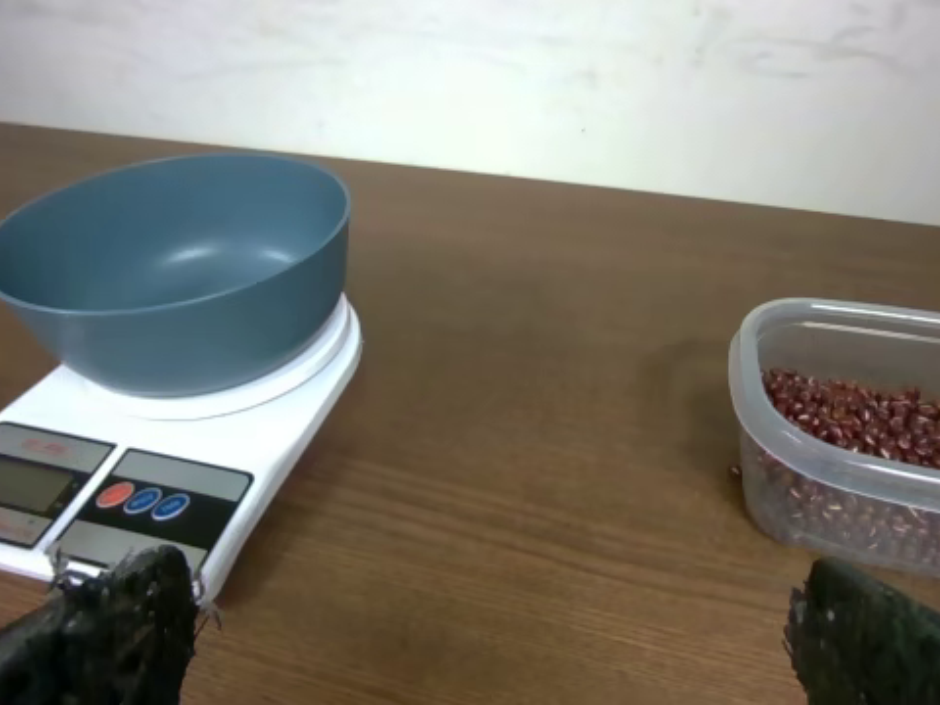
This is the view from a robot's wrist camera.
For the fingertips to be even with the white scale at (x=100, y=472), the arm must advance 0.168 m.
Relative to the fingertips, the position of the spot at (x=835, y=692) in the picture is lower.
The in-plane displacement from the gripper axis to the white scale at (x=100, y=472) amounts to 0.185 m left and 0.100 m down.
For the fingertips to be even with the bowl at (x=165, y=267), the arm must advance 0.292 m.
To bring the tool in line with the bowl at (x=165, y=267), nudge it left.
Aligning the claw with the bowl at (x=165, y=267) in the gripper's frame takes 0.203 m left and 0.040 m down.
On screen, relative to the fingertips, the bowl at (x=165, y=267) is higher.
